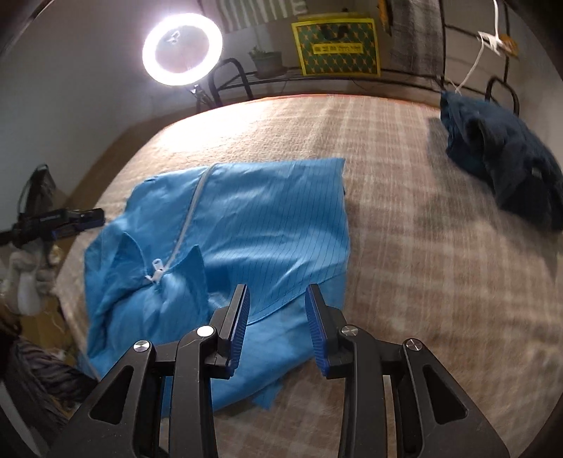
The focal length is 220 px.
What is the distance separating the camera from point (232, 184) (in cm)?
21.1

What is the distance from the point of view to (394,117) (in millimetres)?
287

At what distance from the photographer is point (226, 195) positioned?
207mm

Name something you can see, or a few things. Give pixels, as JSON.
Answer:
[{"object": "lit ring light", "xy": [182, 49]}, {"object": "crumpled dark blue garment", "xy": [503, 166]}]

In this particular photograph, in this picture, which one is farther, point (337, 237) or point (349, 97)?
point (349, 97)

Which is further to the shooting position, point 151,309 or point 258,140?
point 258,140

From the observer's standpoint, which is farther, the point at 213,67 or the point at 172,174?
the point at 213,67

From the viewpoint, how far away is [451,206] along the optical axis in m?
0.177

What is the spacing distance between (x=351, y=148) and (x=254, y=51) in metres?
0.878

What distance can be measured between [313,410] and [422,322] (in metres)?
0.107

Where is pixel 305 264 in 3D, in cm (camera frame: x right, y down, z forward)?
(2.1, 2.1, 15.2)

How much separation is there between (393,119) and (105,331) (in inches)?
19.64

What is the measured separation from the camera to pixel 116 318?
164 mm

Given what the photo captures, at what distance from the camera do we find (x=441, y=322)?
0.413 ft

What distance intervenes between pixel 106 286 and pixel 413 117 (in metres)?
0.512

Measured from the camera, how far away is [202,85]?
540 mm

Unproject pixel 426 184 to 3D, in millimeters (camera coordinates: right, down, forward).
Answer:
(172, -58, 201)

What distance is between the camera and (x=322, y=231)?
0.168 metres
